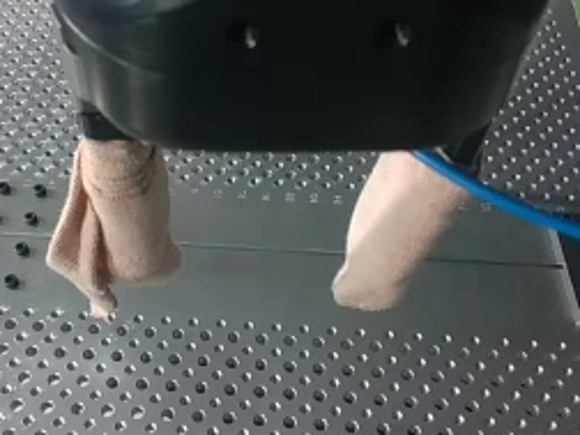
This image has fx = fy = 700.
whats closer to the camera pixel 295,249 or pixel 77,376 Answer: pixel 77,376
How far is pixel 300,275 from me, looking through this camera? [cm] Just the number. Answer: 53.3
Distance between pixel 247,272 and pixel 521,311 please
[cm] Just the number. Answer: 20.1
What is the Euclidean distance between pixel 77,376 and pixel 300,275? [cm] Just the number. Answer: 17.9
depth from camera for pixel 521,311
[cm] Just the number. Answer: 52.9
